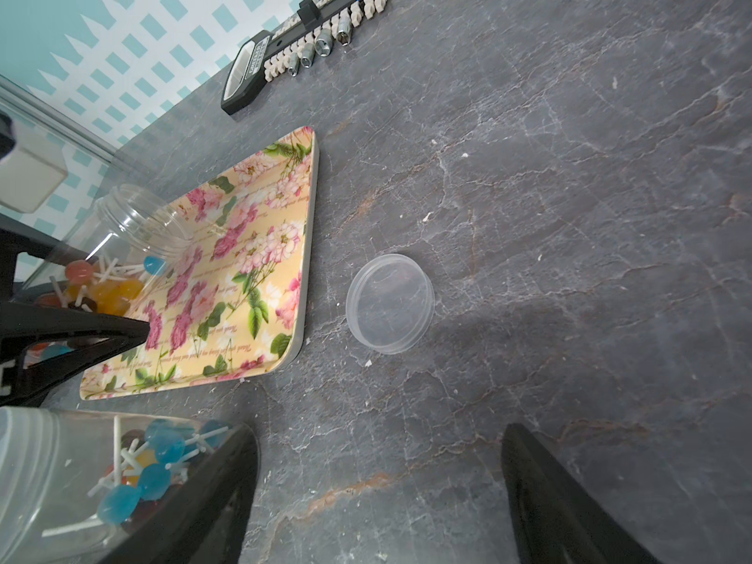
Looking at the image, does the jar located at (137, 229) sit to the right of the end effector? nope
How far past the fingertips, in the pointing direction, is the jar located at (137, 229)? around 13.7 centimeters
